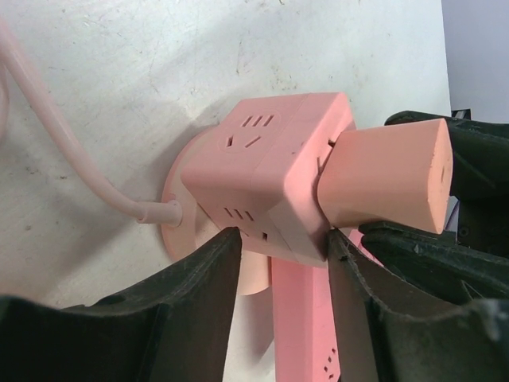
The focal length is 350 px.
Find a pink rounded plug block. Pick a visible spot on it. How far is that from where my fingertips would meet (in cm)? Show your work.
Where the fingertips would meet: at (282, 234), depth ≈ 14.9 cm
Pink rounded plug block: at (388, 170), depth ≈ 11.7 cm
Ahead = object depth - fingertip depth = 11.7 - 14.9 = -3.2 cm
Right of the fingertips ≈ 3.7 cm
Down from the fingertips ≈ -2.5 cm
Total distance = √(ahead² + right² + down²) = √((-3.2)² + 3.7² + (-2.5)²) = 5.5 cm
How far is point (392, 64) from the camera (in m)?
0.378
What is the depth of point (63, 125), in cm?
14.3
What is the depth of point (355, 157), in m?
0.127
